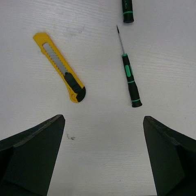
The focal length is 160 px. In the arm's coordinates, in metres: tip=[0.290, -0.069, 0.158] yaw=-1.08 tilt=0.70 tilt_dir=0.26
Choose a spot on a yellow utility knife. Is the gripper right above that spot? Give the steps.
Yellow utility knife: at (59, 67)
Spot straight below the gripper: (91, 93)
Gap right in the picture ≈ -0.052 m
Gap up in the picture ≈ 0.046 m
Picture right, in the arm's axes = (cos(yaw), sin(yaw)) = (cos(-1.08), sin(-1.08)) = (0.471, -0.882)
Picture up, in the arm's axes = (-sin(yaw), cos(yaw)) = (0.882, 0.471)
Move = gap right × picture right + gap up × picture up = -0.052 × (0.471, -0.882) + 0.046 × (0.882, 0.471) = (0.016, 0.068) m
New position = tip + move = (0.290, -0.069) + (0.016, 0.068) = (0.306, -0.001) m
Length of the move = √(0.016² + 0.068²) = 0.070 m
Lined up (within 0.02 m)? 0.070 ≥ 0.02, so no
